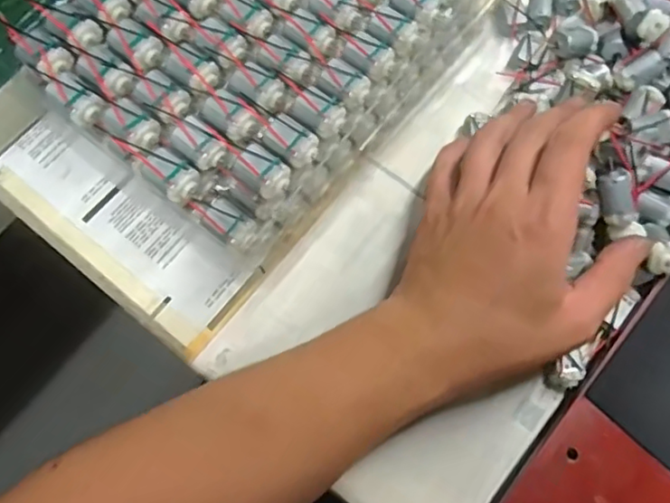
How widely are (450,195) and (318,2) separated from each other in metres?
0.13

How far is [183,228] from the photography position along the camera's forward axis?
36.9 cm

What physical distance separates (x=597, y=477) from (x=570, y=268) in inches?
4.00

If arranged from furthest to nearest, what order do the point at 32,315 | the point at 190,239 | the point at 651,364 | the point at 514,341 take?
the point at 32,315 > the point at 190,239 > the point at 651,364 > the point at 514,341

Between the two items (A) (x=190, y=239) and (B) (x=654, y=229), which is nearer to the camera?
(B) (x=654, y=229)

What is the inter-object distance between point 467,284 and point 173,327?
0.573 feet

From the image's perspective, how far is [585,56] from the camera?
14.69 inches

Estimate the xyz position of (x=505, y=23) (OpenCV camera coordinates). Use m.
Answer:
(0.119, -0.159, 0.398)

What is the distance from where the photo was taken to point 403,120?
0.38 metres

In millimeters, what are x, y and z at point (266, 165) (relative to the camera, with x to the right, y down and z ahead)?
(-34, -44, 300)

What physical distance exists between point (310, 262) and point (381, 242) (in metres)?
0.04

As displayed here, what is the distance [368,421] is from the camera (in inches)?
11.00

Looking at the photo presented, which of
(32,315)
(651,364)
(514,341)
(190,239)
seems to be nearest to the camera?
(514,341)

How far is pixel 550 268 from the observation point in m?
0.27

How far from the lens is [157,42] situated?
32.7cm

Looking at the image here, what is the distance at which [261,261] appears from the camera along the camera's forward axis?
36.5cm

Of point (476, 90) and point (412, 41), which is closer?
point (412, 41)

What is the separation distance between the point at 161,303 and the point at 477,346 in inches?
7.30

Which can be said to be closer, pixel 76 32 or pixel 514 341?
pixel 514 341

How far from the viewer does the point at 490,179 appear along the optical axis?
0.30m

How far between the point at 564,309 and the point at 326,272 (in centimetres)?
14.1

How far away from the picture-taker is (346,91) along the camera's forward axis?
0.31 metres

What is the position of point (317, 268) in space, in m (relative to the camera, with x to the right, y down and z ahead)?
(-0.010, 0.009, 0.364)
